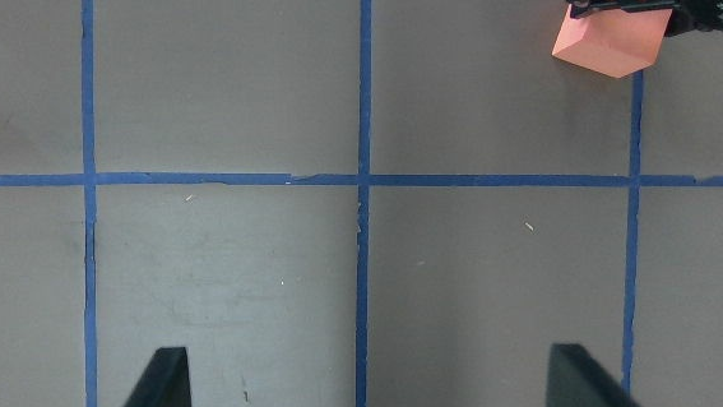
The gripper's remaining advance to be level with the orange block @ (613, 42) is 33.5 centimetres.
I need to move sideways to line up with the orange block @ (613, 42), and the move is 20.5 centimetres to the right.
